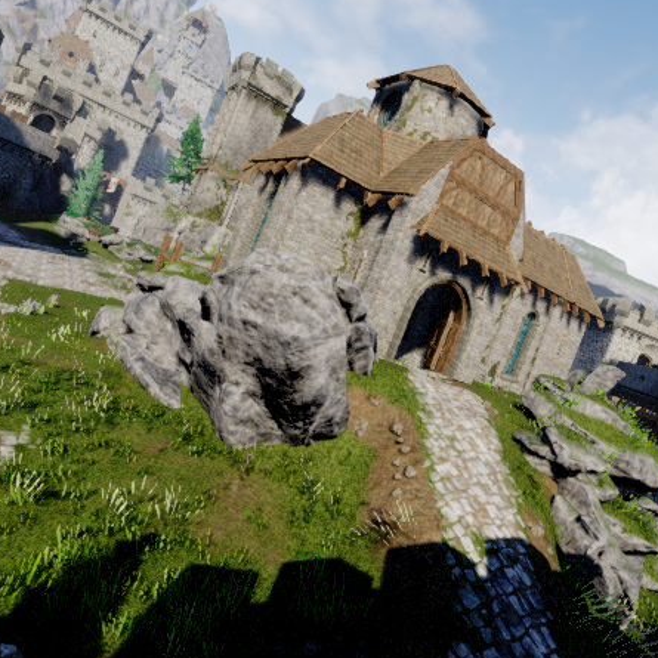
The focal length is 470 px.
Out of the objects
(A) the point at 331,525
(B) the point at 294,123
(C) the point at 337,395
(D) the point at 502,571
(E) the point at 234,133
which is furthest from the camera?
(B) the point at 294,123

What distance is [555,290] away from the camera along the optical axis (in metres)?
25.5

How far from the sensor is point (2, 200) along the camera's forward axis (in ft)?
189

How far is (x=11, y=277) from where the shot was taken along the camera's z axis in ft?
86.6

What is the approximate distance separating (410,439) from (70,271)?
2985 centimetres

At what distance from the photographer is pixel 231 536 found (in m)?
10.8

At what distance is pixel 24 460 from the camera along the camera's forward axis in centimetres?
1122

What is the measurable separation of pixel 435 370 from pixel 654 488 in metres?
9.16

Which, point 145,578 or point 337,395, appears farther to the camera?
point 337,395

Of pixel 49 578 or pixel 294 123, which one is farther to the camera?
pixel 294 123

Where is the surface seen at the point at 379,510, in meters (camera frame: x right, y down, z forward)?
(1.25, 4.25, 11.57)

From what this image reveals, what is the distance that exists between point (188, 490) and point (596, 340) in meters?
55.7

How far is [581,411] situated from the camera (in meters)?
17.0

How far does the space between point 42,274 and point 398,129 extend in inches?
910

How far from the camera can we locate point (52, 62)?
74.5 meters

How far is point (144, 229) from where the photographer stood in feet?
193

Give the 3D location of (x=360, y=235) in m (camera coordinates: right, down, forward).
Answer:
(1.34, -3.91, 19.18)

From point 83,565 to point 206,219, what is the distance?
52.4 meters

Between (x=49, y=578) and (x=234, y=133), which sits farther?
(x=234, y=133)

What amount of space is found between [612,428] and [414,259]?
31.3 ft

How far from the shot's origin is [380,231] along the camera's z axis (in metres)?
18.0

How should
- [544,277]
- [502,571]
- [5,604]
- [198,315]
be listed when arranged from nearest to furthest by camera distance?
[5,604]
[502,571]
[198,315]
[544,277]

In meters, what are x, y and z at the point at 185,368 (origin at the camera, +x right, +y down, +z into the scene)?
(-4.70, 1.24, 16.45)
